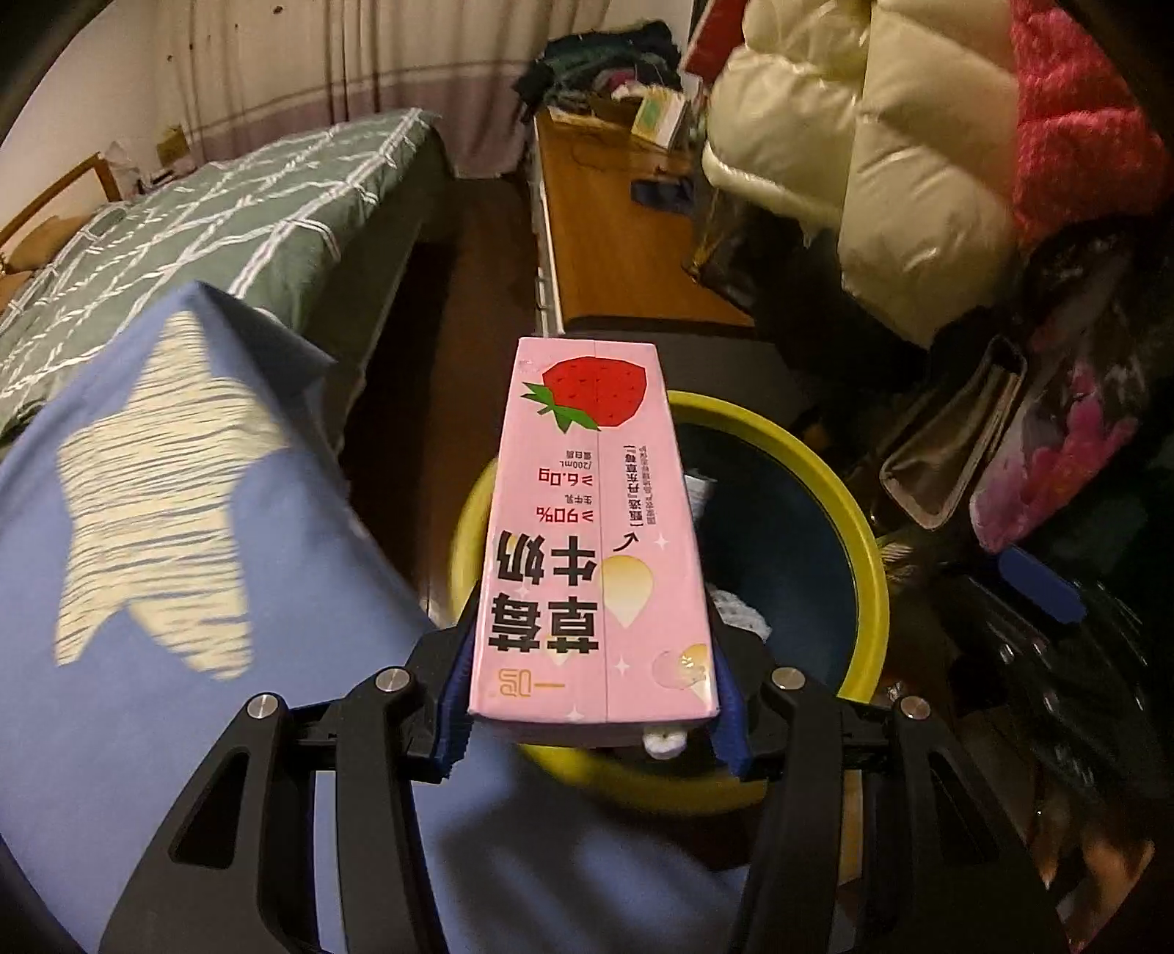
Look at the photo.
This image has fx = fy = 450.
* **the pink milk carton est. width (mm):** 49
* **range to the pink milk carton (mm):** 102
